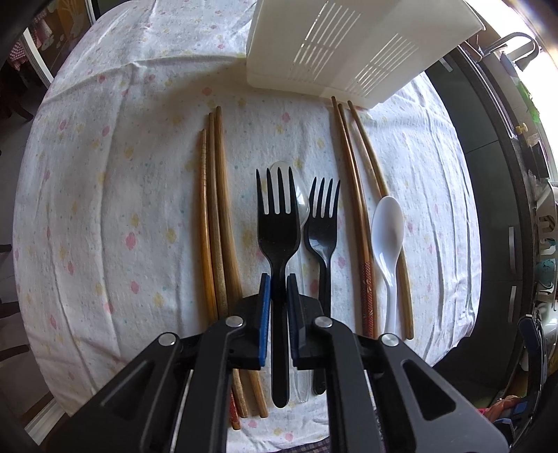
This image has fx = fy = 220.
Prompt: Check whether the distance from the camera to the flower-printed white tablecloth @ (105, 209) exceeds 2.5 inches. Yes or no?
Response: yes

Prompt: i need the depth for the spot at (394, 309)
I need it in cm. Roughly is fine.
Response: approximately 16 centimeters

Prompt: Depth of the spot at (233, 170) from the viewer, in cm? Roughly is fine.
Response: approximately 14 centimeters

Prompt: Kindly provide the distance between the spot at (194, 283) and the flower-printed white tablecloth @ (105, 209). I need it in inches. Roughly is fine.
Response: approximately 3 inches

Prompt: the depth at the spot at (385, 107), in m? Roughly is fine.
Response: approximately 0.19 meters

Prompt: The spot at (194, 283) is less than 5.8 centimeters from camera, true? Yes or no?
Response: no

